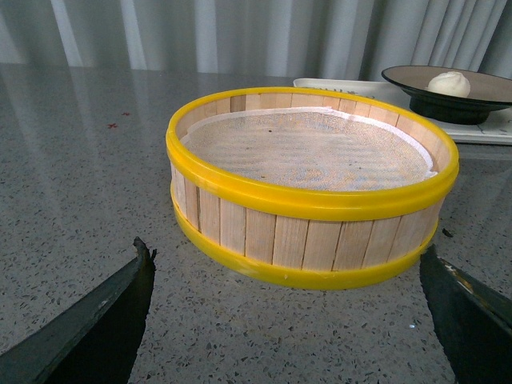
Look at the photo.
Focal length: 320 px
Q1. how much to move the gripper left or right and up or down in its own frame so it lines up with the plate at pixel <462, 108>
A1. 0.270m to the right, then 0.040m down

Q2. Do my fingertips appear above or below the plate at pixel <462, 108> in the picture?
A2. Below

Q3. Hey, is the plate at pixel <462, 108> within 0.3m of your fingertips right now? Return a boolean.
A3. False

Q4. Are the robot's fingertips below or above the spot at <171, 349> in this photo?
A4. Above

